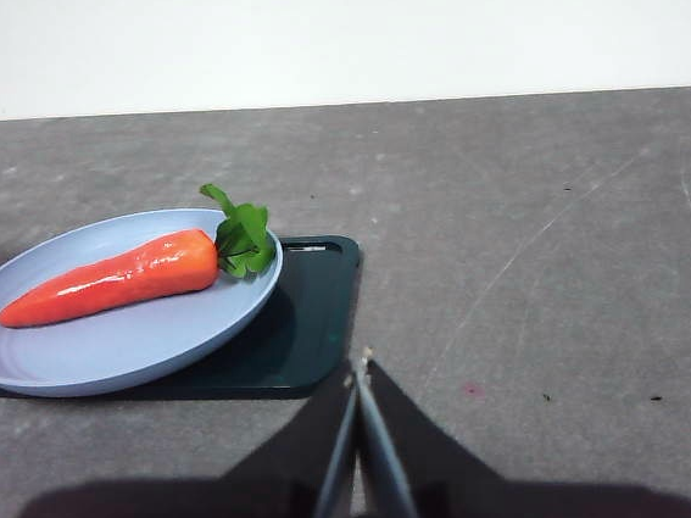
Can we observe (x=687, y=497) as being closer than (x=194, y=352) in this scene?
Yes

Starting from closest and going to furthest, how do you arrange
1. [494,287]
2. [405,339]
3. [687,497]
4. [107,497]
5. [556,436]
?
1. [107,497]
2. [687,497]
3. [556,436]
4. [405,339]
5. [494,287]

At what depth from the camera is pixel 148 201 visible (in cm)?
53.1

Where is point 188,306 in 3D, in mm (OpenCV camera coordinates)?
(-103, 31, 361)

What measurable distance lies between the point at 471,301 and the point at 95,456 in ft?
0.757

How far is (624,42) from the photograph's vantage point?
669 mm

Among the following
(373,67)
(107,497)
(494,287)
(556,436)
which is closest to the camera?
(107,497)

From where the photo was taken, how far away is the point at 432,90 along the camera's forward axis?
726 millimetres

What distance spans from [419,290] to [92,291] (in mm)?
209

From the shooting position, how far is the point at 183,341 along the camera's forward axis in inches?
13.02

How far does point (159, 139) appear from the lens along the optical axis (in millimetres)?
681

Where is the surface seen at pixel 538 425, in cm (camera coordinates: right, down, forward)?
(9.4, 8.1, 26.5)

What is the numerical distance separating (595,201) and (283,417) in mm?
320

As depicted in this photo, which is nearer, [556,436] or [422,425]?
[422,425]

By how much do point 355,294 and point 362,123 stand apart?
358 millimetres

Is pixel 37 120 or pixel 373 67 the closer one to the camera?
pixel 373 67

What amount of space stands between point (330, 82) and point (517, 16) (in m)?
0.244

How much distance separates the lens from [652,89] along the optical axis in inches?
27.20

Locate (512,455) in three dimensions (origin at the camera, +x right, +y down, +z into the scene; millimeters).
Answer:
(77, 91, 253)

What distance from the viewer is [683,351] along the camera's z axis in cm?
29.9

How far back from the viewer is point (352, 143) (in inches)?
24.37

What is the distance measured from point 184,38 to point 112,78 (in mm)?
122

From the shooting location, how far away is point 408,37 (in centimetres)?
69.5
